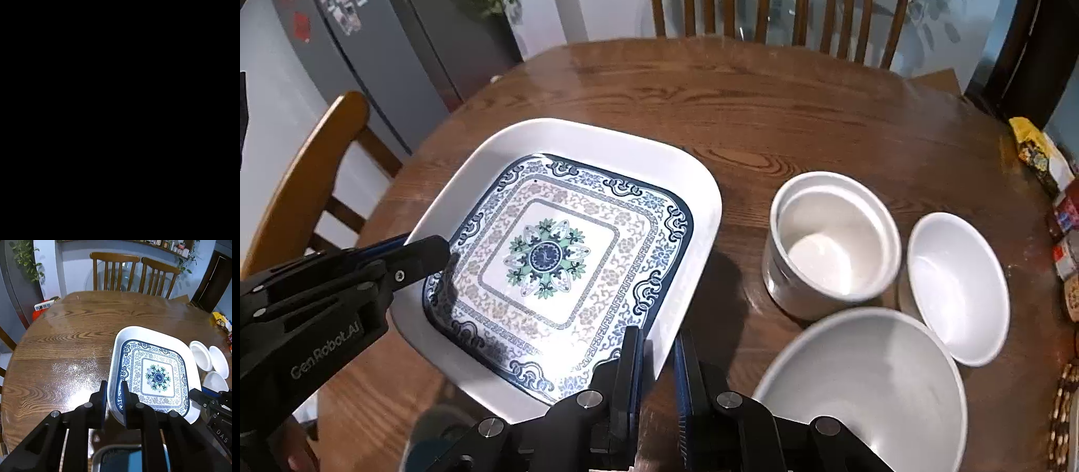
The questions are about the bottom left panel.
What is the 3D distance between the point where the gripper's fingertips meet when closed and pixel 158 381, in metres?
0.062

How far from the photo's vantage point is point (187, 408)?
125mm

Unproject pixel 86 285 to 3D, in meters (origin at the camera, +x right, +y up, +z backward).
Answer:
(-0.343, 0.830, -1.053)

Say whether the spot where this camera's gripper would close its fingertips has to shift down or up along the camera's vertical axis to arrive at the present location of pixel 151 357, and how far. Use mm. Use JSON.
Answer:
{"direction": "up", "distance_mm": 33}

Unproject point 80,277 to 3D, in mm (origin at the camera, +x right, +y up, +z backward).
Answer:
(-399, 883, -956)

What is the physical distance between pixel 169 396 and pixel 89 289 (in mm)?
1357

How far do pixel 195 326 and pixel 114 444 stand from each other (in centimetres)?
51.3

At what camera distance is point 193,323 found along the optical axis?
390mm

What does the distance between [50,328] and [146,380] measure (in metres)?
0.297

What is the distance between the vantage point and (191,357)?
0.162 meters

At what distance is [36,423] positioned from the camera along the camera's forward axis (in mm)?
148

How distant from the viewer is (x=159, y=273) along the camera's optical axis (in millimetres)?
821

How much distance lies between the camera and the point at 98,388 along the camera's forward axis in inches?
8.33

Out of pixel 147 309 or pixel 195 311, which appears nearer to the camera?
pixel 147 309

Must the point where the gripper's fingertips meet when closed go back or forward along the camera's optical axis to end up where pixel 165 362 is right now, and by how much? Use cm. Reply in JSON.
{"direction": "forward", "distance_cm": 3.3}

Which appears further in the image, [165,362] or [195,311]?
[195,311]

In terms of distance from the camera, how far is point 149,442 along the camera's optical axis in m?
0.043

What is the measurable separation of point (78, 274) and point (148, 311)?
1.066m

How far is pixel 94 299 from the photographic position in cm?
37.4

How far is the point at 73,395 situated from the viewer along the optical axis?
0.196 meters

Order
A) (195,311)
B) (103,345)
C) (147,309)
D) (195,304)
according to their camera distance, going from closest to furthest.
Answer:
(103,345) → (147,309) → (195,311) → (195,304)

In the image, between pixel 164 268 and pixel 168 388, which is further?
pixel 164 268

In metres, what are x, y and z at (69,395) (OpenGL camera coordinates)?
(-0.094, -0.079, -0.195)

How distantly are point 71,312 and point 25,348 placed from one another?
0.618 feet

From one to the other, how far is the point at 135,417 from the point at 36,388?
0.226m

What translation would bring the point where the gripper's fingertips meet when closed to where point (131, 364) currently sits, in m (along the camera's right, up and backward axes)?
(0.022, 0.024, -0.021)

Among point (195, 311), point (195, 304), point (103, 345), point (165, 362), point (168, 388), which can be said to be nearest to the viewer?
point (168, 388)
